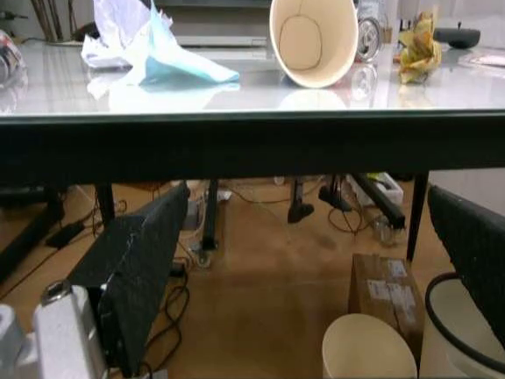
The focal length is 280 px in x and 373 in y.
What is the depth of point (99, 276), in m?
0.070
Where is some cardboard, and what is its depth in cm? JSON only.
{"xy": [384, 292], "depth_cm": 93.2}
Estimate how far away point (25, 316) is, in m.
1.075
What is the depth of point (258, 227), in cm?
160.6
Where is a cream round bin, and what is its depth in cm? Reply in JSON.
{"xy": [361, 348], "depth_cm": 80.5}
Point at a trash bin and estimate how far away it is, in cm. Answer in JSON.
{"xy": [462, 346], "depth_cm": 49.7}
